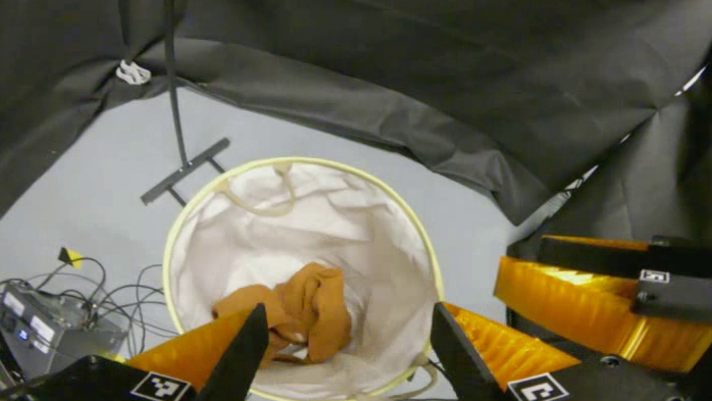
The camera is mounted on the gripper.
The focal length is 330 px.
camera depth of the spot at pixel (396, 104) (inches) = 30.7
camera depth of the spot at pixel (296, 46) (inches) = 25.2
camera depth of the spot at pixel (302, 37) (inches) = 24.3
camera depth of the spot at pixel (363, 0) (inches) = 20.6
camera depth of the spot at pixel (488, 389) (inches) = 3.5
camera depth of the spot at pixel (213, 373) (inches) = 3.8
